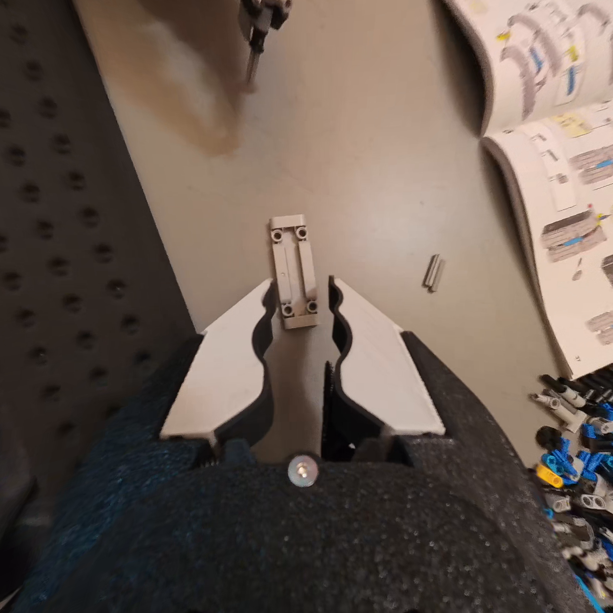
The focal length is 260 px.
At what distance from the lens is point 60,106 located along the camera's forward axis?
14.4cm

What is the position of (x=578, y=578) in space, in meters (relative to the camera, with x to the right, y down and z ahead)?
(0.184, 0.184, 0.173)

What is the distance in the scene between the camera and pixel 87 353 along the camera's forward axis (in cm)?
14.1

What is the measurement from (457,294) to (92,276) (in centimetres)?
23.0

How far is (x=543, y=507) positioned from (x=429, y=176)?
9.57 inches

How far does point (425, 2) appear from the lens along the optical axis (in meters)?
0.186

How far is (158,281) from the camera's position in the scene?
6.02 inches

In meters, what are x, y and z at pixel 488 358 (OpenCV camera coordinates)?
(0.129, 0.037, 0.183)

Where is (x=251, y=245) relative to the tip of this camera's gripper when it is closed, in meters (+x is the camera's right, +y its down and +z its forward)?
(-0.036, -0.025, 0.019)

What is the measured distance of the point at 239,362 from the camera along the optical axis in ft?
0.266

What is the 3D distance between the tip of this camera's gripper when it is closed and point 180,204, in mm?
97

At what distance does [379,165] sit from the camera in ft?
0.593

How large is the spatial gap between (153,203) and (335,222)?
12.0cm

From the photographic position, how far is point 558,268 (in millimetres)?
182

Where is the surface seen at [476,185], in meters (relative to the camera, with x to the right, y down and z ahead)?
(0.123, -0.088, 0.186)

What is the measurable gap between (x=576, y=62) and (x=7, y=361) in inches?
15.42

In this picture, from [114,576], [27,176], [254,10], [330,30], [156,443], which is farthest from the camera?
[330,30]

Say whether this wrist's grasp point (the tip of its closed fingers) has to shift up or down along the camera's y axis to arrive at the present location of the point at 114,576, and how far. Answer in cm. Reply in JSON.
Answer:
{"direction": "down", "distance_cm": 5.6}

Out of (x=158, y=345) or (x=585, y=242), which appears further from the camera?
(x=585, y=242)

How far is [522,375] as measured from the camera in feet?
0.606

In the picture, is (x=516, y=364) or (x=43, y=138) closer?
(x=43, y=138)

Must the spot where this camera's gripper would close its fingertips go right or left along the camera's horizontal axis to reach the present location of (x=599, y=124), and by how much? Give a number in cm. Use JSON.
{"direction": "right", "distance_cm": 20.7}

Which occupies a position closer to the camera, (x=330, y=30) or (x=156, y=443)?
(x=156, y=443)

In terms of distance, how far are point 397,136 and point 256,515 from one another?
0.221 m

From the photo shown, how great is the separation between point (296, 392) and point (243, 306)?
0.087 m

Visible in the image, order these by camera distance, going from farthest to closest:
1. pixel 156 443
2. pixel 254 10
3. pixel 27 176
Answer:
1. pixel 27 176
2. pixel 254 10
3. pixel 156 443

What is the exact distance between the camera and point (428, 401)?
0.069 metres
